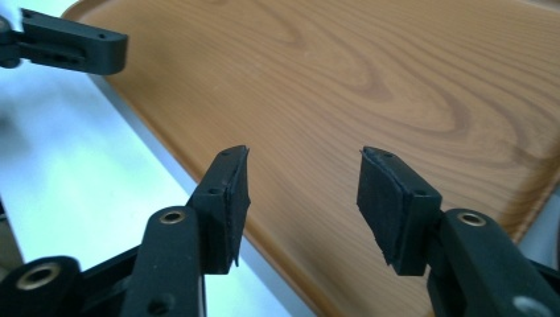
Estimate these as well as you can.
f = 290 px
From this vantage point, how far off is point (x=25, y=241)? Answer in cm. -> around 16.3 centimeters
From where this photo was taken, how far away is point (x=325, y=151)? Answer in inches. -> around 6.4 inches
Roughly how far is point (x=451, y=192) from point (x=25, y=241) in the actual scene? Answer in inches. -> around 9.2 inches
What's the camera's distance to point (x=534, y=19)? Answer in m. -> around 0.195 meters
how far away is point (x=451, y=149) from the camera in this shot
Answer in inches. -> around 6.0 inches
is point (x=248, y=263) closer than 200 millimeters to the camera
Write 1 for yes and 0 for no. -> 1
